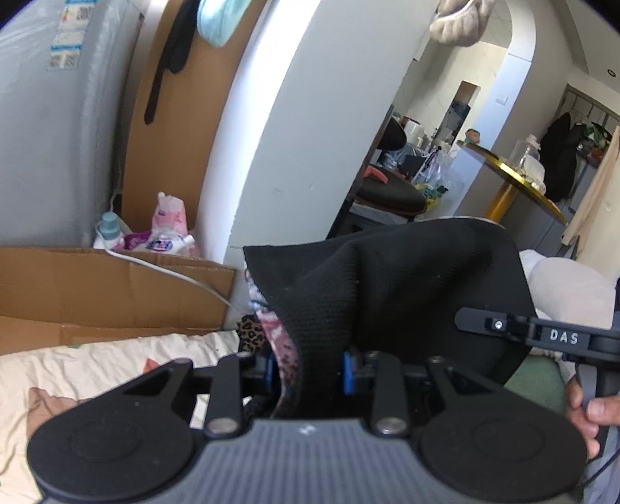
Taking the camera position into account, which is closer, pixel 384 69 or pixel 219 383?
pixel 219 383

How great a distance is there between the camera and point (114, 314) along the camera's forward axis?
56.1 centimetres

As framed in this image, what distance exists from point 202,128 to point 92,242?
364 millimetres

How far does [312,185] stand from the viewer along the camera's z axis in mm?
500

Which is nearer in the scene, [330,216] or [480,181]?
[330,216]

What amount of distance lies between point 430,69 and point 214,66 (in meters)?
3.163

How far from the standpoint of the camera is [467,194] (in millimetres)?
1784

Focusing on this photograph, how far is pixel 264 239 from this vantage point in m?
0.544

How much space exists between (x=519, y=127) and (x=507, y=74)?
0.414m

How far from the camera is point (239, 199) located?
1.528ft

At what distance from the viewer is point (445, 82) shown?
2.390 m

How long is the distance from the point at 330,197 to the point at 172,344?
47.0cm

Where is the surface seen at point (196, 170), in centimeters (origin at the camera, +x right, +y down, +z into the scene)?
(-29.2, -26.0, 65.3)

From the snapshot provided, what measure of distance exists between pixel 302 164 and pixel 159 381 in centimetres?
44.4

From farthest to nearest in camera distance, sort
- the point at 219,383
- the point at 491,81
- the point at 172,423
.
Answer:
the point at 491,81 → the point at 219,383 → the point at 172,423

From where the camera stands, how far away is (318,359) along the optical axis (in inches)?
4.15

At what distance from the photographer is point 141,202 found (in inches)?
25.05

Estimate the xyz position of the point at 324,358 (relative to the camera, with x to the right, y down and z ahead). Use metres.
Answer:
(0.005, 0.033, 0.107)

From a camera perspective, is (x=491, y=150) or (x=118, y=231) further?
(x=491, y=150)

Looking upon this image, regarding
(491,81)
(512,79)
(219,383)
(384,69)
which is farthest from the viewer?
(491,81)

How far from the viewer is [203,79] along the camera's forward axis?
1.639 ft

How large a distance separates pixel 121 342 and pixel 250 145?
500mm

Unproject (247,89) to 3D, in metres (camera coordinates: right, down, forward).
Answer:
(-0.124, -0.352, 0.457)
